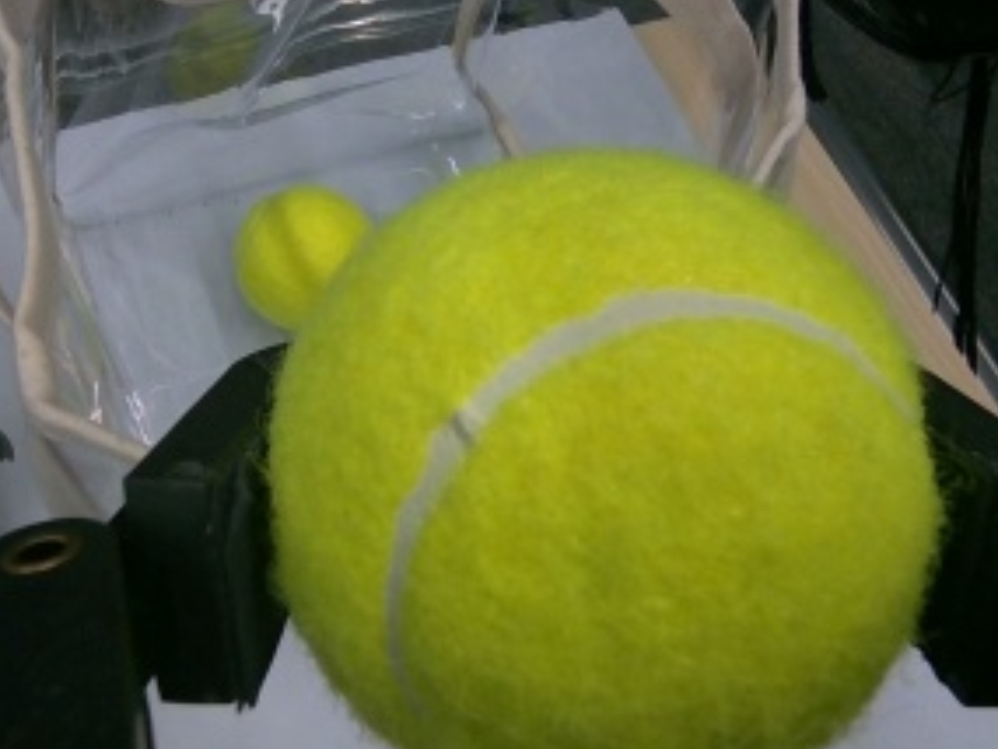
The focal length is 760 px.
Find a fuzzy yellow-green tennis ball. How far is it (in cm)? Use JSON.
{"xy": [302, 229], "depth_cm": 33.1}
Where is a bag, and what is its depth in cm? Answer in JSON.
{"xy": [362, 61], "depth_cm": 44.1}
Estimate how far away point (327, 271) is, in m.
0.33
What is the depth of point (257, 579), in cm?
7.5
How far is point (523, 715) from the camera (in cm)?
5.7
